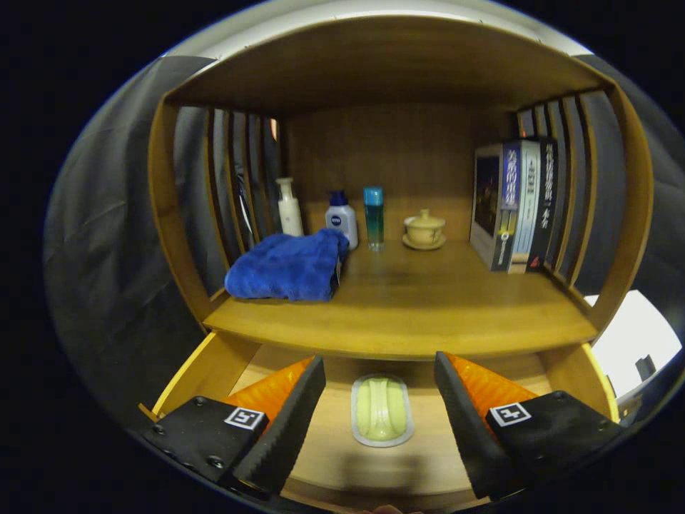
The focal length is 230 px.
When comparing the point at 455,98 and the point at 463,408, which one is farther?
the point at 455,98

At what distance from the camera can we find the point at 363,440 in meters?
0.188

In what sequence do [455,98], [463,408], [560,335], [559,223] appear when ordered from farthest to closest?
[455,98], [559,223], [560,335], [463,408]

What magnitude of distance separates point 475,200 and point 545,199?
191 mm

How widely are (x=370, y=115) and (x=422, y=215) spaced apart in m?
0.291

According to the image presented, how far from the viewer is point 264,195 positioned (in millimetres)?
466

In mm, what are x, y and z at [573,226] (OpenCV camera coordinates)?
(348, -62, 223)

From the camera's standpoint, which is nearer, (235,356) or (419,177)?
(235,356)

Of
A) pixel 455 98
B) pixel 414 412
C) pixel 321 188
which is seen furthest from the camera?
pixel 321 188

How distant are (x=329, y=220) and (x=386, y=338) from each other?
0.329 m

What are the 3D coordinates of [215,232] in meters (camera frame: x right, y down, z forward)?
(-0.213, -0.048, 0.348)

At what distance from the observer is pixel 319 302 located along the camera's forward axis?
0.330 meters

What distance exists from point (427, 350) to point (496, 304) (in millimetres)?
138

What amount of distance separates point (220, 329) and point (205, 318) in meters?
0.043

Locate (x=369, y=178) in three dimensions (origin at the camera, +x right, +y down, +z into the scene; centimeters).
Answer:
(5.7, -20.5, 50.4)

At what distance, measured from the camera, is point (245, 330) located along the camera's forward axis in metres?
0.279

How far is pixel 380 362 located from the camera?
320mm

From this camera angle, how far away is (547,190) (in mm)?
254

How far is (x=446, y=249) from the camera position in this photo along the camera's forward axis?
1.553ft

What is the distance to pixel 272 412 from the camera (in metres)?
0.075

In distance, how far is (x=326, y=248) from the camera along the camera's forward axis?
14.27 inches

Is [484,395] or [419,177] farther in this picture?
[419,177]

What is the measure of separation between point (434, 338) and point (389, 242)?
1.138ft
